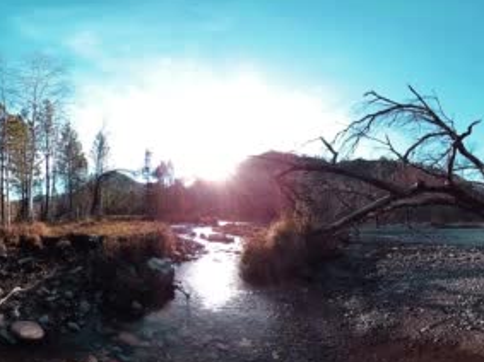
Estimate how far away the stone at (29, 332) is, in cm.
550.8
